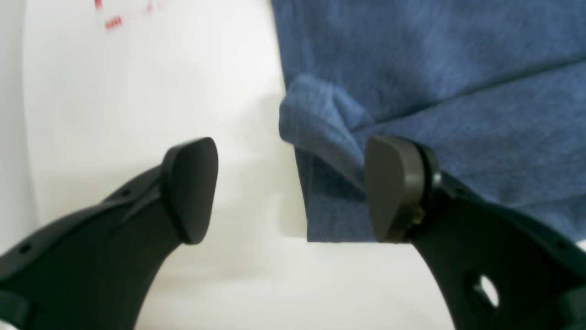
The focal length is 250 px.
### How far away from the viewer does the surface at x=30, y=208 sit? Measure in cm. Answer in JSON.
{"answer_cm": 30.8}

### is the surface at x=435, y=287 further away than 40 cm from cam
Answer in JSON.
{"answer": false}

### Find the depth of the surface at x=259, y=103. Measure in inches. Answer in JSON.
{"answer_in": 7.4}

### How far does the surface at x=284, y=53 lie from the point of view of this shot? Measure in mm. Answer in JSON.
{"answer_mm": 182}

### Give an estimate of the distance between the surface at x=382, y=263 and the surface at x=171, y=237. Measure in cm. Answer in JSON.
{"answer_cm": 14.3}

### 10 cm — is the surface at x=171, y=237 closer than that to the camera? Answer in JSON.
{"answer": true}

